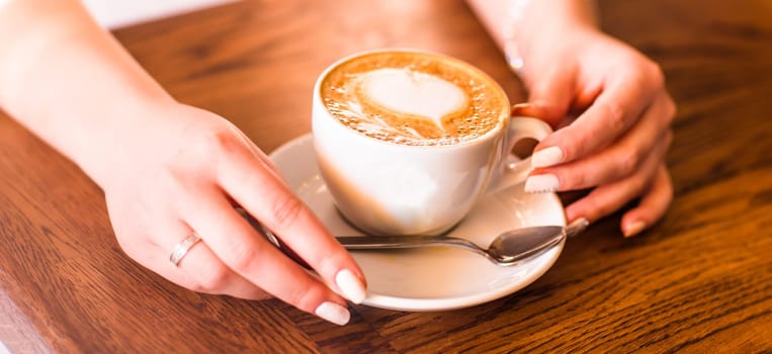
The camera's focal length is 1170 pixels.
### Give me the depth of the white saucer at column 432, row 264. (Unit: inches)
Approx. 22.9in.

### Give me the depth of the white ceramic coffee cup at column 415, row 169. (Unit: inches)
Approx. 21.7in.

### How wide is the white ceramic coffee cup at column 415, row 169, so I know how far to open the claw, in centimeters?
Approx. 8.9cm.

